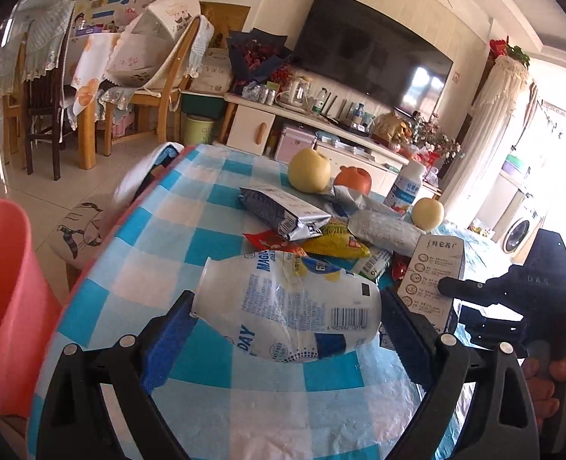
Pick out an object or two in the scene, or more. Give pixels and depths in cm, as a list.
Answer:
- crushed white bottle [291,306]: 10.4 cm
- checked tablecloth [170,222]: 24.8 cm

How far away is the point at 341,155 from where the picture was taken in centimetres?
146.0

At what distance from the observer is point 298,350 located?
94mm

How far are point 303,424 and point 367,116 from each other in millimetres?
1862

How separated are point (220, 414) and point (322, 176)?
0.370 metres

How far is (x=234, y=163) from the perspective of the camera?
1.435 ft

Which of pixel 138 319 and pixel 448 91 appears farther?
pixel 448 91

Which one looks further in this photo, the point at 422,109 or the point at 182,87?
the point at 422,109

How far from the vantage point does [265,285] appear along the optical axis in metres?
0.107

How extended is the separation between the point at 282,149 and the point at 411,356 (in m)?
1.448

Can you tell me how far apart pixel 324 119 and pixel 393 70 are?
2.380 feet

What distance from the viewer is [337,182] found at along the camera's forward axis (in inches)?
17.38

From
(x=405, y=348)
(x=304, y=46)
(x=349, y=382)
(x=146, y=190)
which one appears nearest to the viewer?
(x=405, y=348)

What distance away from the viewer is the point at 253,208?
0.306 meters

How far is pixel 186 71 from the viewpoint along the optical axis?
40.05 inches

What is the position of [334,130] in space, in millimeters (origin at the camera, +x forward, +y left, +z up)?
(1381, -330, 639)

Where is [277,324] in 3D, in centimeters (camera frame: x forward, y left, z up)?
(9.7, 0.3, -4.2)

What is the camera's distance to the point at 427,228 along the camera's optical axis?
0.470 m
